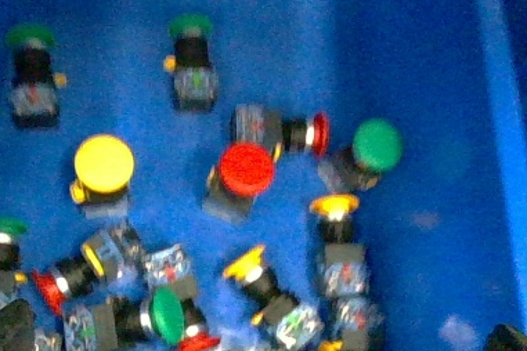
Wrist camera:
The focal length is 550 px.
**Hooking the yellow cap at 103,159 and towing it rightward across the picture would take it which way, toward the centre or away from the centre?
A. away from the centre
B. toward the centre**
B

**From the camera's view, which side of the red cap at 246,165 faces away from the yellow cap at 103,159, left or right, so a sideways reach there won't hit the yellow cap at 103,159?
A. left
B. right**
B

